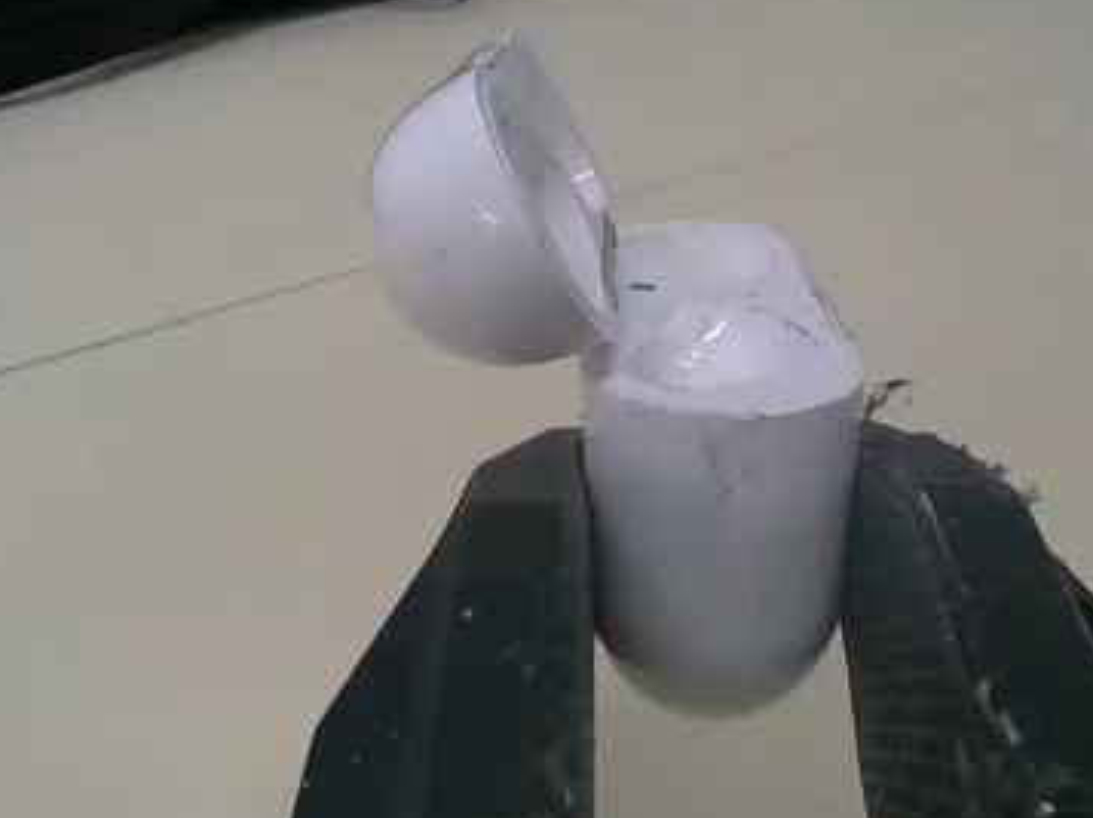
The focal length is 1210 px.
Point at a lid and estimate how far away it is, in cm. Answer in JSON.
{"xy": [485, 194], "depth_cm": 7.8}
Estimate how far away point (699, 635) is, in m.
0.086
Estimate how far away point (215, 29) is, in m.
0.537
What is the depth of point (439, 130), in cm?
8.1
